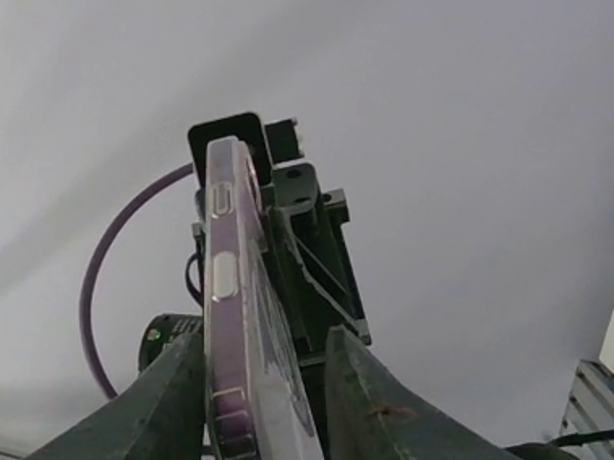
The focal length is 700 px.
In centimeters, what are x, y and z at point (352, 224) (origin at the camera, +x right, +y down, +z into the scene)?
(5.1, -0.6, 80.8)

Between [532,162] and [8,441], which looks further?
[8,441]

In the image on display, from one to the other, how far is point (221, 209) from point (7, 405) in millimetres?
805

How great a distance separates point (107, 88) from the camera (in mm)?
814

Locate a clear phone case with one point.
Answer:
(289,417)

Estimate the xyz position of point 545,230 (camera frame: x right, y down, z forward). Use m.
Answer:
(0.263, 0.002, 0.786)

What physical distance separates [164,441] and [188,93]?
2.464 ft

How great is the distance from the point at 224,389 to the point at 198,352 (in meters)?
0.012

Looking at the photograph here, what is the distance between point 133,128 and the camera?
0.816 m

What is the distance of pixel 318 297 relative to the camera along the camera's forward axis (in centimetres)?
27.0

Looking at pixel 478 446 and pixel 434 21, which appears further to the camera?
pixel 434 21

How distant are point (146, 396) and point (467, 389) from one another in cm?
76.7

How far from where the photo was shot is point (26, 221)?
0.844 m

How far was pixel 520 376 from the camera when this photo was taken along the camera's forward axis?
2.659 feet

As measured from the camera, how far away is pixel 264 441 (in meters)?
0.131

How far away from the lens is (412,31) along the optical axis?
2.539ft

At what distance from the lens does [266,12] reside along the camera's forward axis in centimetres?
78.6

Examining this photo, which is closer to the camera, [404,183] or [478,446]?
[478,446]
